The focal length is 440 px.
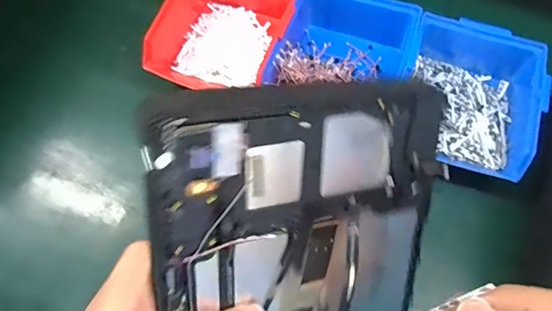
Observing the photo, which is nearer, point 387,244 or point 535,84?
point 387,244

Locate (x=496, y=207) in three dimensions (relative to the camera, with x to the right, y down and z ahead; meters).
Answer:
(0.196, 0.046, 0.382)

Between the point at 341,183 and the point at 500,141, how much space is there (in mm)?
262

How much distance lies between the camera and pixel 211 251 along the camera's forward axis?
0.197 metres

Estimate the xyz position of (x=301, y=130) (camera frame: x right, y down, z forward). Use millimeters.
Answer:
(12, -11, 196)

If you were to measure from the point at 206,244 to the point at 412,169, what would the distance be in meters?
0.115

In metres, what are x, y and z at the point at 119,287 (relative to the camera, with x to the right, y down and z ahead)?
(-0.075, 0.064, 0.221)

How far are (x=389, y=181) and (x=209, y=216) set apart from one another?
0.097m

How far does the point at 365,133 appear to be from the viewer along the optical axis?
21.1cm

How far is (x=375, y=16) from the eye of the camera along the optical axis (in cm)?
43.9

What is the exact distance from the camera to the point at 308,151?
8.10 inches

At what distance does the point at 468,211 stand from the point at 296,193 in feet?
0.807

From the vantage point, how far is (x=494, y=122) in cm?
41.5

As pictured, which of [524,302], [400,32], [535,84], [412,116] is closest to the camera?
[524,302]

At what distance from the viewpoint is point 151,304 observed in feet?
0.715

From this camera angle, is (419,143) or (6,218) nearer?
(419,143)

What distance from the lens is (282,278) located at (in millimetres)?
224

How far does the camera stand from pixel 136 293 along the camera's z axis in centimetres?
21.6

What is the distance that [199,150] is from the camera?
178 millimetres

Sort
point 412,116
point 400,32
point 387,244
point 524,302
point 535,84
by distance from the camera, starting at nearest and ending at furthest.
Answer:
point 524,302 → point 412,116 → point 387,244 → point 535,84 → point 400,32

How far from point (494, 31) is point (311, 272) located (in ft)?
1.041

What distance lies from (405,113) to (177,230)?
121mm

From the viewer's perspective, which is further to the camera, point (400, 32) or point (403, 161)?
point (400, 32)
